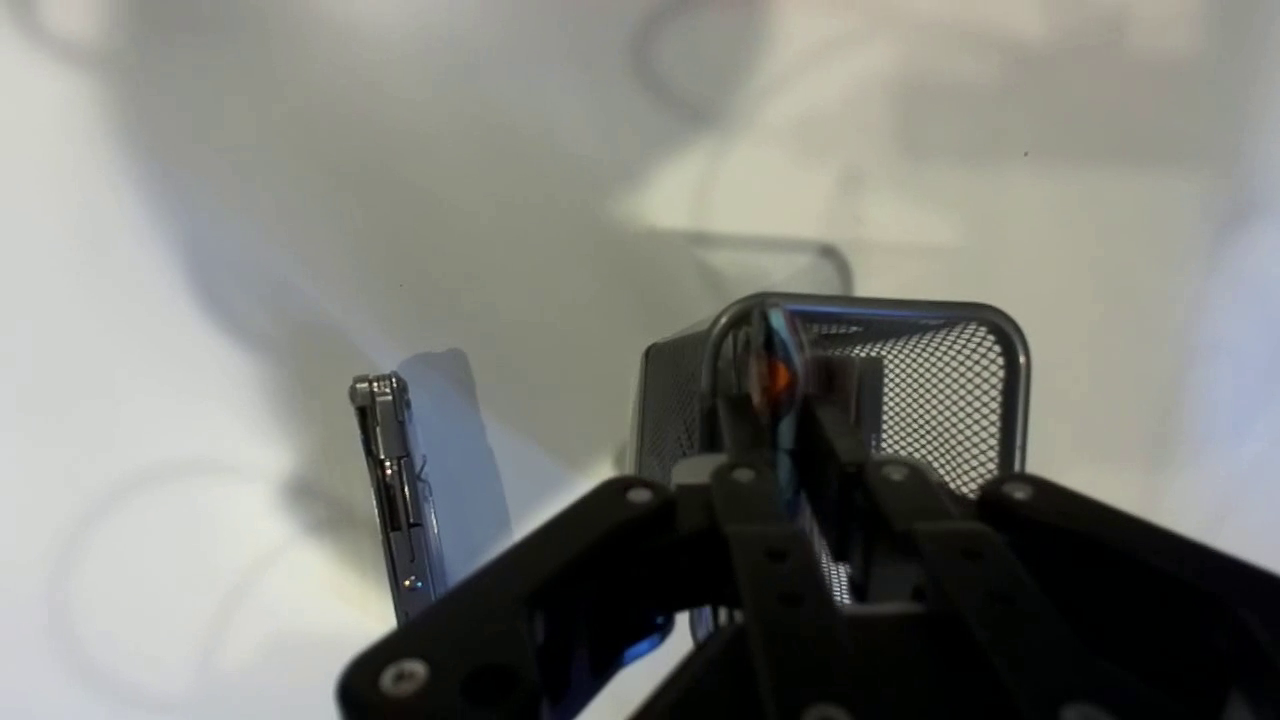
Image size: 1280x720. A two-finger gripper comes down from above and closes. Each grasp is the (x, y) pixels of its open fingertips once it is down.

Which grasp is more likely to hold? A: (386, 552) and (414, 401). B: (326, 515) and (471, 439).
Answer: B

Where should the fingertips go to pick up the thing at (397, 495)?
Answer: [[342, 490], [459, 463]]

